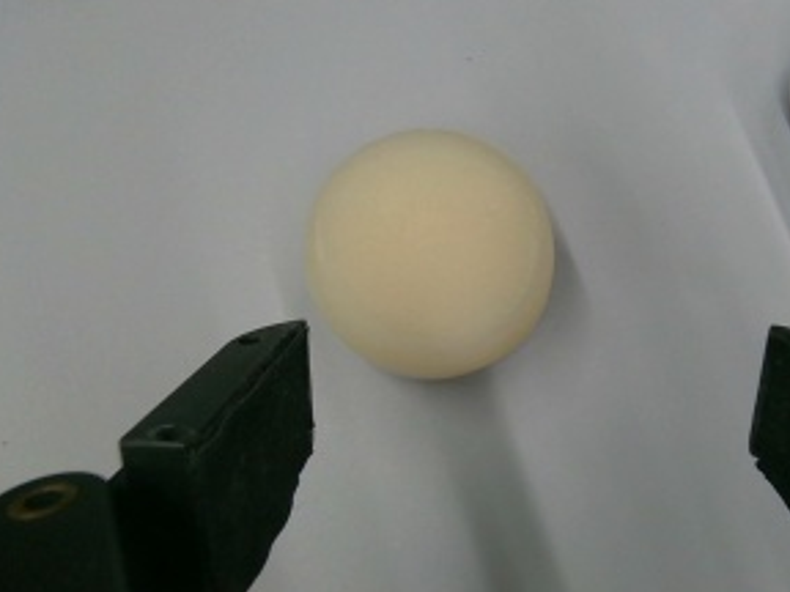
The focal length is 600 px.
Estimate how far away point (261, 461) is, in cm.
7.4
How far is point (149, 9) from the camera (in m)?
0.20
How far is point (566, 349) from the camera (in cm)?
18.1
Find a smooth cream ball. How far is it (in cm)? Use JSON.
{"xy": [432, 245], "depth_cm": 14.7}
